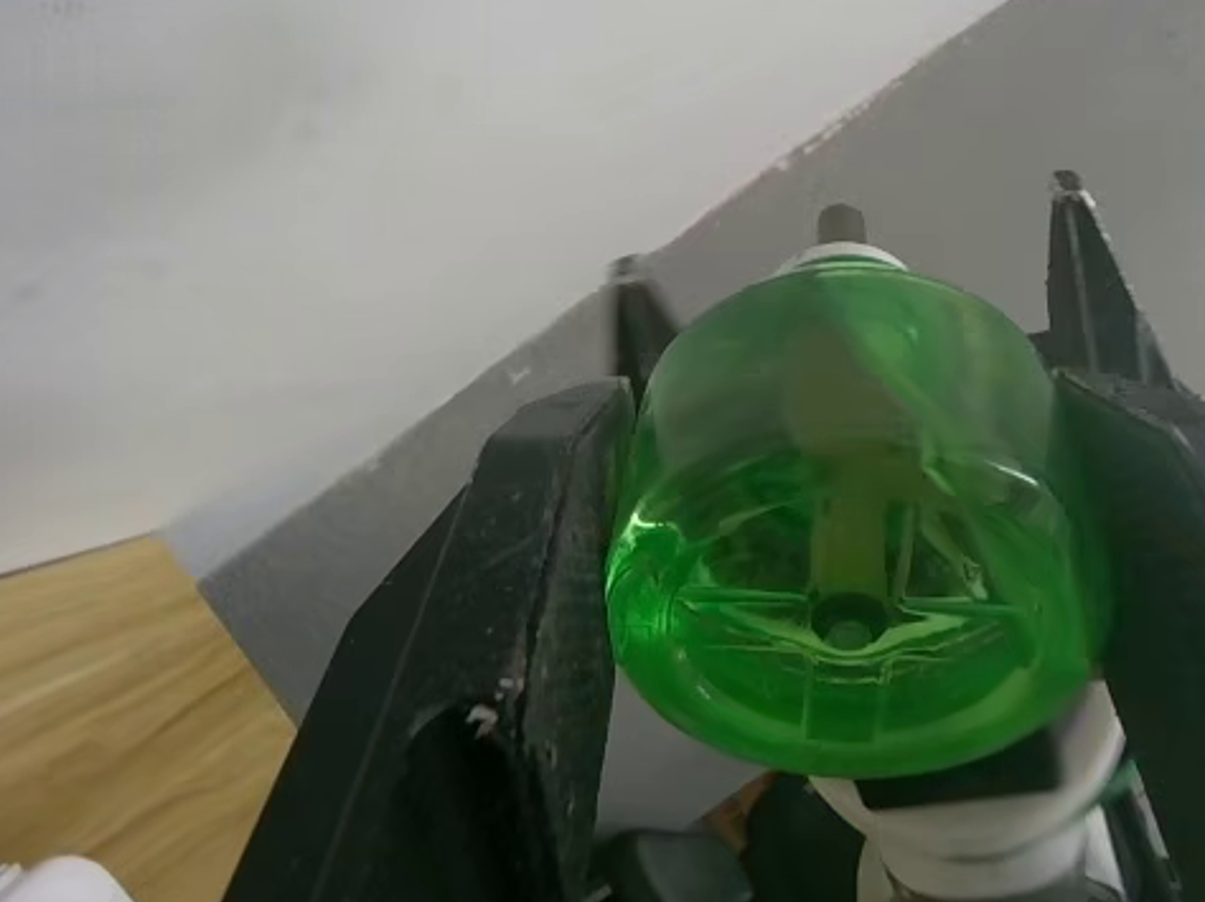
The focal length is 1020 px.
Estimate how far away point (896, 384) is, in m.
0.086
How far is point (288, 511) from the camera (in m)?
0.730
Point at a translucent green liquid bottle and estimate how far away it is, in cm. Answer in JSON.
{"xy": [857, 580], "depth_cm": 8.3}
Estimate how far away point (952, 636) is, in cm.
8.5
